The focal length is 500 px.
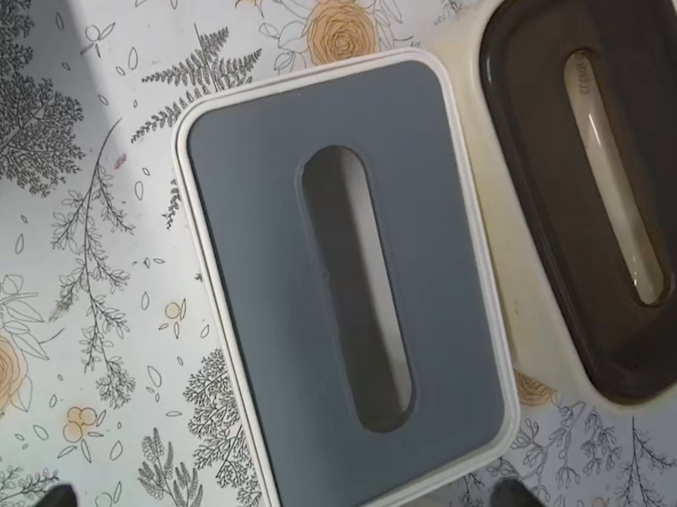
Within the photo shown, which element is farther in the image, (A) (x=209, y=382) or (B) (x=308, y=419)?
(A) (x=209, y=382)

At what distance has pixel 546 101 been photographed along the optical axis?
0.229m

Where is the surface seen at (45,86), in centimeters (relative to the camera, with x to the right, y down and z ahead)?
(-13.9, -7.3, 21.7)

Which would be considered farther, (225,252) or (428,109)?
(428,109)

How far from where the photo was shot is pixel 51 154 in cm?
22.1

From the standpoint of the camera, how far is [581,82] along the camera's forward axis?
0.239 m

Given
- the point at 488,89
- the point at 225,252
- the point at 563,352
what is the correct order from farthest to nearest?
the point at 563,352, the point at 488,89, the point at 225,252

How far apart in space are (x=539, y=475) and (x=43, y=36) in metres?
0.358

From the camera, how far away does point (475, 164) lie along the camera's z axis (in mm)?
233

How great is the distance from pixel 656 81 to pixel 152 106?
9.35 inches

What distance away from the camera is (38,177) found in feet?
0.721

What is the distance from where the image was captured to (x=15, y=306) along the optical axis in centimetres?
22.1

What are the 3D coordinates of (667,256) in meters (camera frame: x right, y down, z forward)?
(0.155, 0.000, 0.261)

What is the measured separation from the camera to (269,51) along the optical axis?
253 mm

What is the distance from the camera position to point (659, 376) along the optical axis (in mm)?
258

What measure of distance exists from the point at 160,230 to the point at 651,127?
0.780ft

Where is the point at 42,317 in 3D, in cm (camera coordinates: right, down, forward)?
(-14.2, 2.9, 22.6)

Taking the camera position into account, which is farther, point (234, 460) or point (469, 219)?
point (234, 460)

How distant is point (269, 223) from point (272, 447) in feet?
0.283

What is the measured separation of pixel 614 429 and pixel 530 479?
2.62 inches

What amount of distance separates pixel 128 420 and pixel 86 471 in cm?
3.0

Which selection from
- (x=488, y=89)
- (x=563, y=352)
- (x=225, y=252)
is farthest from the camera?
(x=563, y=352)

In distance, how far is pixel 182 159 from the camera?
186mm
